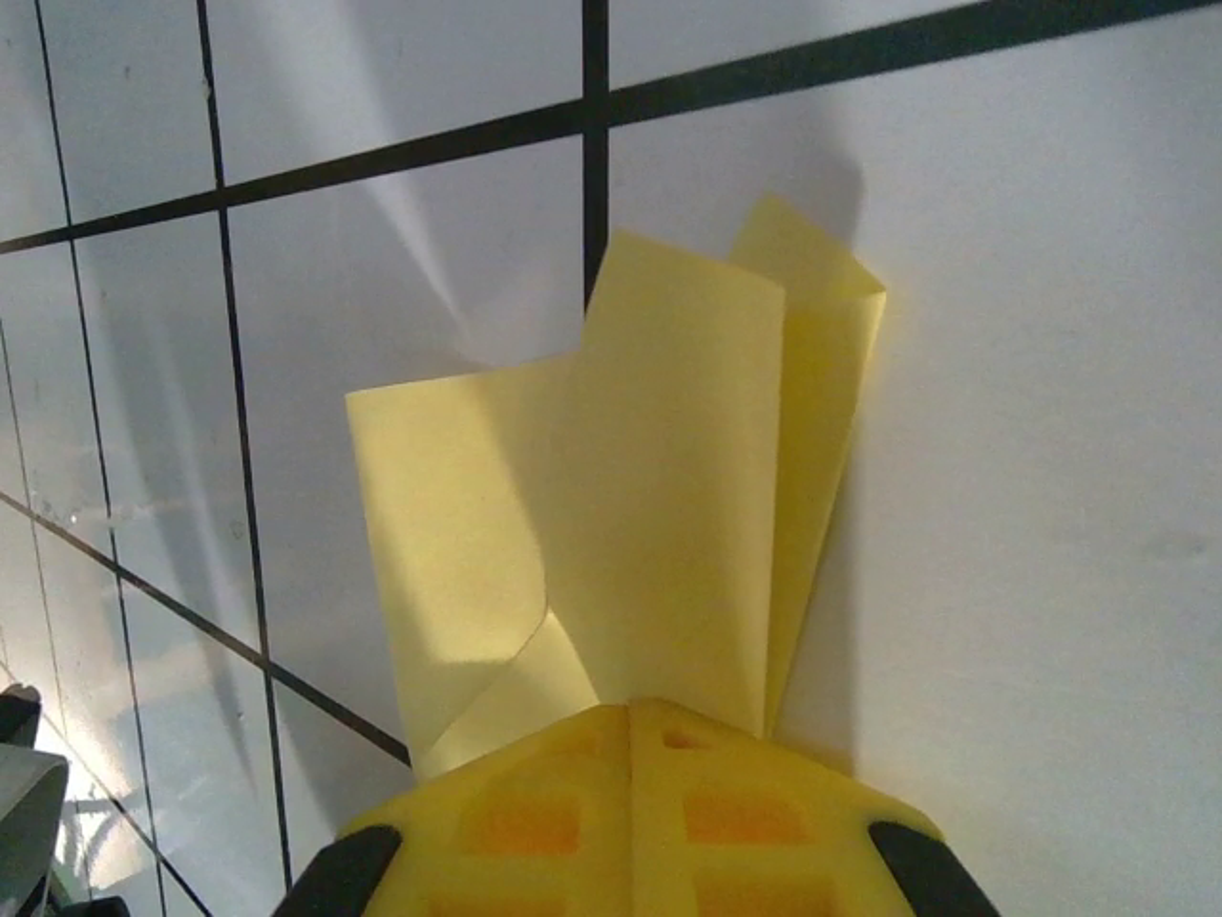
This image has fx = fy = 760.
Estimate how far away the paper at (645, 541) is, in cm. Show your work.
Physical size: about 5.0 cm
Edge pixels: (602, 269), (671, 699)
Size in pixels = sqrt((671 - 602)^2 + (699 - 269)^2) = 436 px
Depth = focal length * physical size / size in pixels = 760 * 5.0 / 436 = 8.7 cm
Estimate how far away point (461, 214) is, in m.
0.103
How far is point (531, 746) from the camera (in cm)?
7.9
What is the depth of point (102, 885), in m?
0.312
